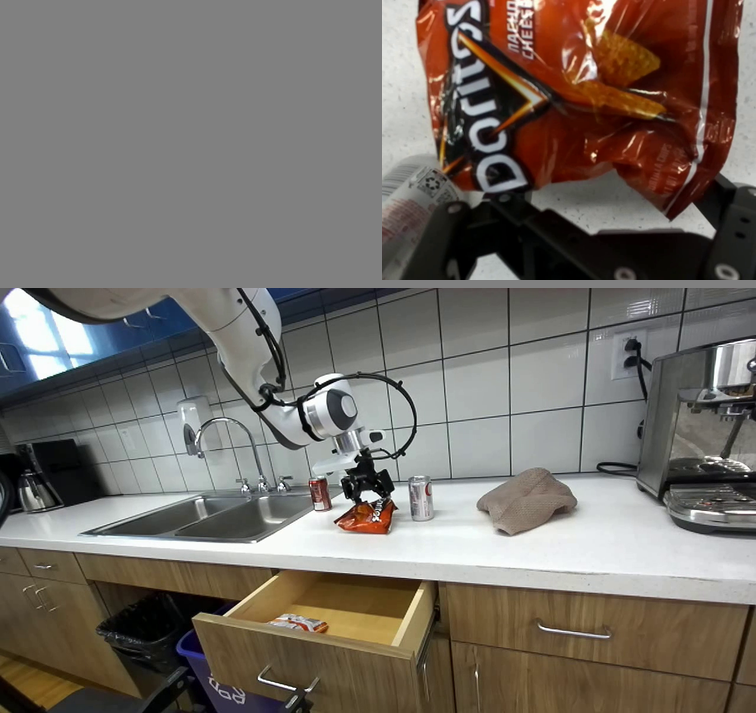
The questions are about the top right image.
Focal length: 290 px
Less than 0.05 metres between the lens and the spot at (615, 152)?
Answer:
no
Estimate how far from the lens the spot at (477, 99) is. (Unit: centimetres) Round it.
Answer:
11 centimetres
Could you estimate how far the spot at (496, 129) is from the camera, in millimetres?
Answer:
109 millimetres
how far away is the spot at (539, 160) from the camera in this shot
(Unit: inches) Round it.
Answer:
4 inches
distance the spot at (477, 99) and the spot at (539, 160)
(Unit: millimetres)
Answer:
34 millimetres
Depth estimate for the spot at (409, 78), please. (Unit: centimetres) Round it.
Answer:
17 centimetres
